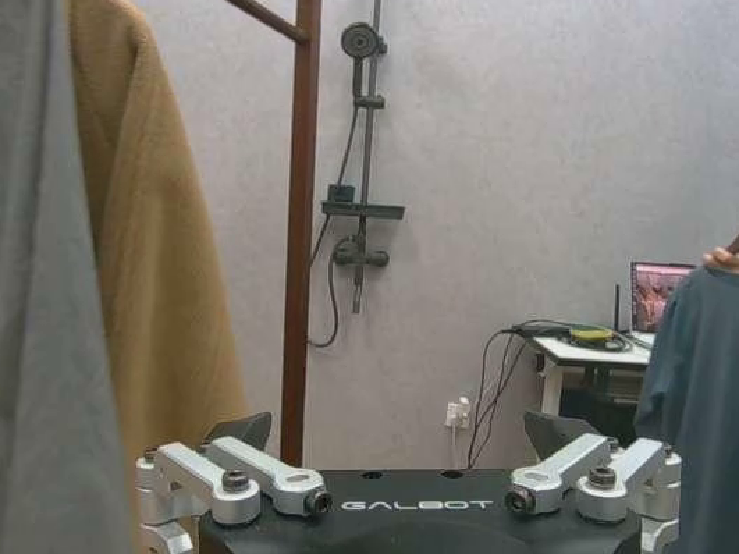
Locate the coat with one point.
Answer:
(153, 263)

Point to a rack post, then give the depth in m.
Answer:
[301, 222], 1.099 m

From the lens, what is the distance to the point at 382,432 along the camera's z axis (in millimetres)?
2023

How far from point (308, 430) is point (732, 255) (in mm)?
1483

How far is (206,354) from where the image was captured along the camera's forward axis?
1.582 feet

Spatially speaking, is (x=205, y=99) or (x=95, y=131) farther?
(x=205, y=99)

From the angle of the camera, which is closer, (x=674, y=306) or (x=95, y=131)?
(x=95, y=131)

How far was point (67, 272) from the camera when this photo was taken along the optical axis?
0.369 m

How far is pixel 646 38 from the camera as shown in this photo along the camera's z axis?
1890 mm

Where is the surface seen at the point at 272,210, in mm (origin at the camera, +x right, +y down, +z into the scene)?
(-345, -233, 1966)

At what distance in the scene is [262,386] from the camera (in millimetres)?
2019

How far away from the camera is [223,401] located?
490 mm

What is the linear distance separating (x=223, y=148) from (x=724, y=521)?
176.1cm

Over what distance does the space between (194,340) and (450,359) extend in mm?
1604

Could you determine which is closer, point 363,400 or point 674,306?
point 674,306

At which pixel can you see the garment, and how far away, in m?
(724, 430), 0.958 m

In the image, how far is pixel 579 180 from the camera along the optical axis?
193.4cm

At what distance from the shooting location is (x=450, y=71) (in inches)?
75.44

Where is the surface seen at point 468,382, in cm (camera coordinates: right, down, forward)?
(36.3, 38.7, 200.0)

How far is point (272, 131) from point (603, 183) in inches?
46.27
